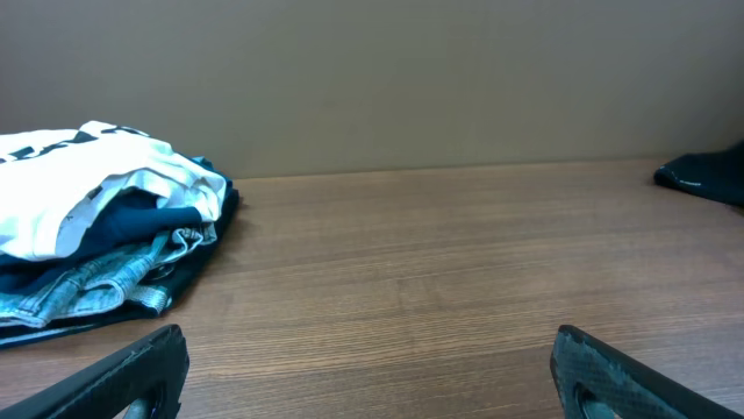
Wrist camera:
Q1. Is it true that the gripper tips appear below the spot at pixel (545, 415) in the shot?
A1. no

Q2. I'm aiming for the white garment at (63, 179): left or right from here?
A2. left

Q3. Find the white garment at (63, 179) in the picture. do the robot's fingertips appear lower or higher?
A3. lower

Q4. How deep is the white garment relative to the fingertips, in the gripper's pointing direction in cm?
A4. 22

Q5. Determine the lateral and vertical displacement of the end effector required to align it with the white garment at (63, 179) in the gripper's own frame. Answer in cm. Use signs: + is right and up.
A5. -26, -4

